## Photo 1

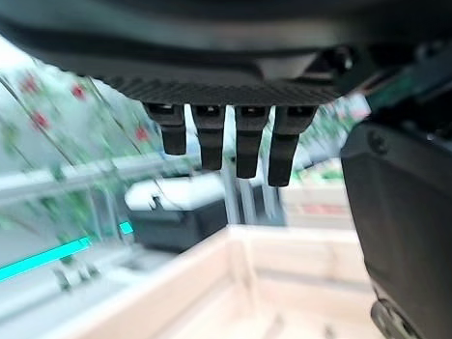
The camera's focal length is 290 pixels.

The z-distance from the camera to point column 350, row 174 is 7.6 cm.
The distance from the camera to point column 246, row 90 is 6.8 cm.
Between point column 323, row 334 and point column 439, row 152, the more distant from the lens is point column 323, row 334.
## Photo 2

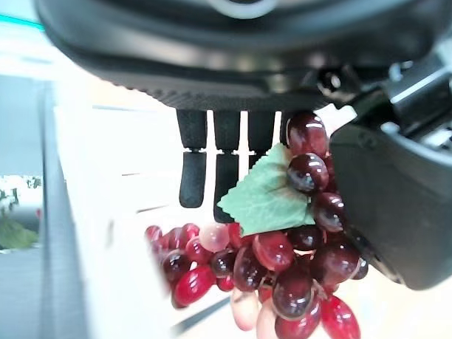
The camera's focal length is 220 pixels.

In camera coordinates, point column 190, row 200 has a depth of 12.2 cm.
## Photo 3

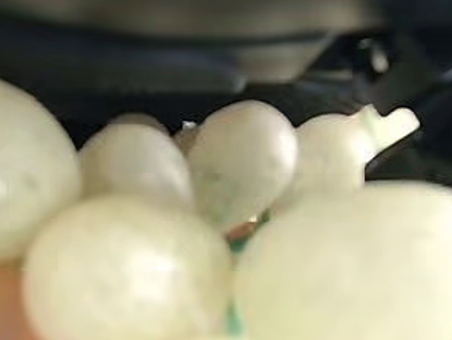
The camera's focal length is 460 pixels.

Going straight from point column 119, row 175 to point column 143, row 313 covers 3.2 cm.
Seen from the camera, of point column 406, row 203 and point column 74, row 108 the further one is point column 74, row 108.
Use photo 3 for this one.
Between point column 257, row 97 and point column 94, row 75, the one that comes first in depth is point column 94, row 75.
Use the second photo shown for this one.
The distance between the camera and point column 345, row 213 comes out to 7.6 cm.
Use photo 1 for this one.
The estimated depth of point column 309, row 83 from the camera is 6.4 cm.
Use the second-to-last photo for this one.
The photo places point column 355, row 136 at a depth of 5.9 cm.
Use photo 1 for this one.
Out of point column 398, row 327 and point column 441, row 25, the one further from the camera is point column 398, row 327.
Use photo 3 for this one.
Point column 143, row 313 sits 5.2 cm from the camera.
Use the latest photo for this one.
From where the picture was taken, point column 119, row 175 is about 7.8 cm away.
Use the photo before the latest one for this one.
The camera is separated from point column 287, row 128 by 10.0 cm.
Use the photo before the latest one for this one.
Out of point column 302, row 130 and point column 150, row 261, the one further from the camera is point column 150, row 261.
